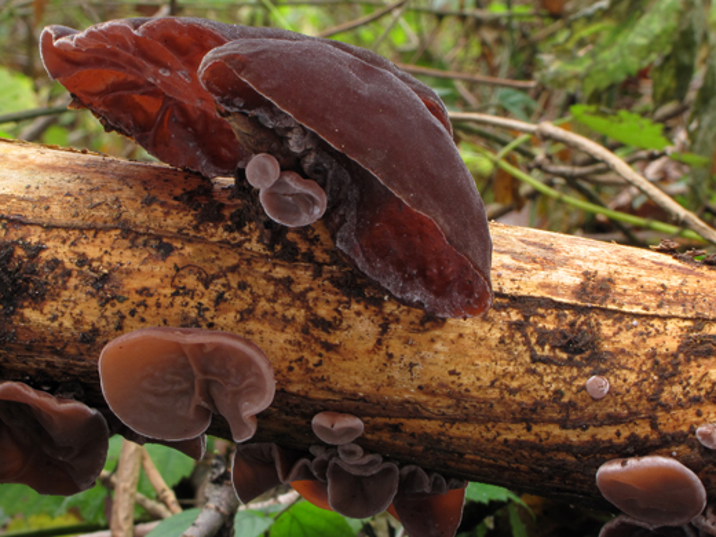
<question>What distance is the brown ear-shaped mushroom at column 366, row 165 from the camera at? Answer in a sentence.</question>
<answer>From the viewpoint of this photo, the brown ear-shaped mushroom at column 366, row 165 is 165 mm away.</answer>
<question>Roughly how far is the brown ear-shaped mushroom at column 366, row 165 from the surface at column 333, row 267 in the actual scene? Answer in a sentence.</question>
<answer>Measured in 3D, the distance from the brown ear-shaped mushroom at column 366, row 165 to the surface at column 333, row 267 is 31 mm.</answer>
<question>Along the viewing direction, how far away is the surface at column 292, row 335? Answer in a sentence.</question>
<answer>The scene depth at the surface at column 292, row 335 is 187 mm.</answer>
